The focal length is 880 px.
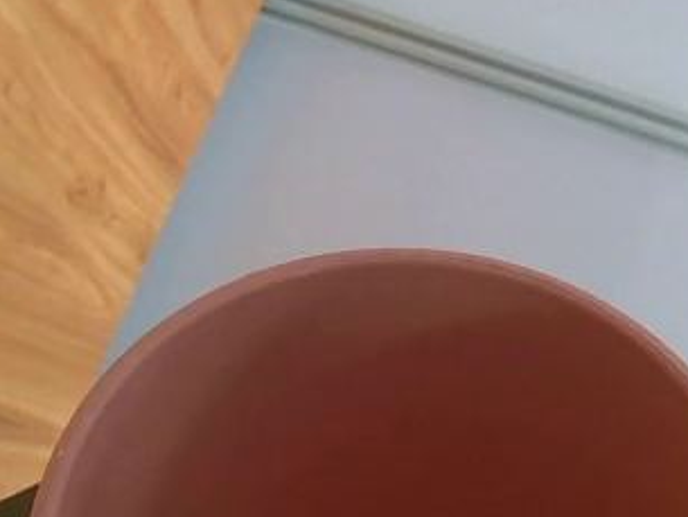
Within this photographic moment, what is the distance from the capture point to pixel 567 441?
118 mm

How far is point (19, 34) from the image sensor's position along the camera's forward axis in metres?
0.52

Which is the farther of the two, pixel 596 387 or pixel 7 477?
pixel 7 477

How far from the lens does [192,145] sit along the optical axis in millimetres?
823

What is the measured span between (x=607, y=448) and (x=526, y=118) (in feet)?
2.61

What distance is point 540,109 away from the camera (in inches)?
34.56

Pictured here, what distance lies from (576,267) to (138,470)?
770 millimetres

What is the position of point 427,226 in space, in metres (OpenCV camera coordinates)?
(0.082, -0.030, 0.858)

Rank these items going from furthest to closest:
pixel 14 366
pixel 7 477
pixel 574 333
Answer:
pixel 7 477 → pixel 14 366 → pixel 574 333

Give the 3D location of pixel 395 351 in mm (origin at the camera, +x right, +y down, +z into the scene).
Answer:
(7, 13, 122)

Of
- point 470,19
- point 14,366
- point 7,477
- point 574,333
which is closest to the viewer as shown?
point 574,333

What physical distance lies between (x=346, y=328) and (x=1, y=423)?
0.59m

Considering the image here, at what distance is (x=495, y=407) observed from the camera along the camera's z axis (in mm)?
123

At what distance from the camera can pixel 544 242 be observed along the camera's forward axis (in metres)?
0.84

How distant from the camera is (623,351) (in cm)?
10.7

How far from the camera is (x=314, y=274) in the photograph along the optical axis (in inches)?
4.45

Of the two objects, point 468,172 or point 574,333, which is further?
point 468,172

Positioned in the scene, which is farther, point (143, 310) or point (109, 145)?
point (143, 310)

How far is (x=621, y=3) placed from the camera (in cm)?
72.6

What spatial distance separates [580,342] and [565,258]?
750 mm

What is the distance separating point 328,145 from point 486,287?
2.571 ft

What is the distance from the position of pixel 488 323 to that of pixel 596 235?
0.76 m

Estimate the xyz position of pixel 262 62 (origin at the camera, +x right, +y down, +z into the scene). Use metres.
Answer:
(-0.081, -0.199, 0.916)
